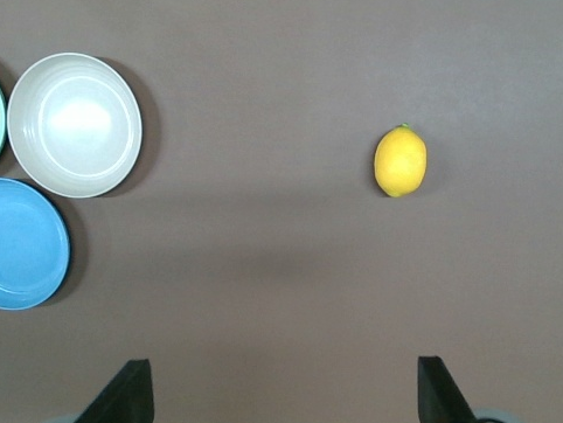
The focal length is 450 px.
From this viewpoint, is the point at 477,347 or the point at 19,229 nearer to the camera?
the point at 477,347

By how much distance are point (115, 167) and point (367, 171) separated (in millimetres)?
352

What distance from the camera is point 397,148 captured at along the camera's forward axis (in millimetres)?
537

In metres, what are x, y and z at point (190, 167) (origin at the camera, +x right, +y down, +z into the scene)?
(-0.126, -0.062, 0.646)

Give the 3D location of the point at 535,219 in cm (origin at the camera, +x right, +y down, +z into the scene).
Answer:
(33.6, 1.0, 57.2)

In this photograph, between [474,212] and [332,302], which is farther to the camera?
[332,302]

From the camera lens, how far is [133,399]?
139mm

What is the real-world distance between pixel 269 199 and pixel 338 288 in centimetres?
15.8

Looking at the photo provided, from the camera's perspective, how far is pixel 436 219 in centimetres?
59.6

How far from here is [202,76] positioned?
24.51 inches

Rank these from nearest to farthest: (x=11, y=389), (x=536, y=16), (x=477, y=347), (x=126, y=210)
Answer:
(x=536, y=16)
(x=477, y=347)
(x=126, y=210)
(x=11, y=389)

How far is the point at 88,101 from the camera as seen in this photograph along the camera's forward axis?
2.116ft

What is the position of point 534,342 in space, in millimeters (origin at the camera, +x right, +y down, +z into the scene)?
(347, 181, 597)

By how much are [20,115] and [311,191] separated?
420 millimetres

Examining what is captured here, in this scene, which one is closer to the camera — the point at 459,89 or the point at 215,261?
the point at 459,89

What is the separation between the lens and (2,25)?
26.04 inches

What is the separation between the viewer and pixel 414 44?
1.855 feet

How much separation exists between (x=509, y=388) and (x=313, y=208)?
37.3 cm

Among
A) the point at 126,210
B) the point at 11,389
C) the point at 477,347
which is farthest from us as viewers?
the point at 11,389

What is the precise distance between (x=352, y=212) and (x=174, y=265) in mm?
270

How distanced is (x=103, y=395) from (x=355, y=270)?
0.52 m

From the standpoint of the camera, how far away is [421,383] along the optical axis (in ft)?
0.47

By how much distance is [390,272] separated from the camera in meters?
0.62
